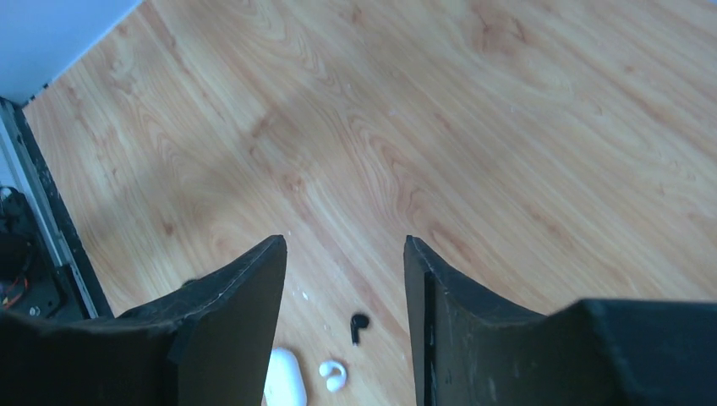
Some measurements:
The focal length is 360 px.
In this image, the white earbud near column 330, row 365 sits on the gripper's left.
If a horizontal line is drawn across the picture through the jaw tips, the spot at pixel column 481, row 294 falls below it.
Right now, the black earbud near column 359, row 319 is 22.9cm from the gripper tips.
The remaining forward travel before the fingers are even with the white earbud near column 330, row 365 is 2.1cm.
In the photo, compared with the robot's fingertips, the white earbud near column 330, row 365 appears lower.
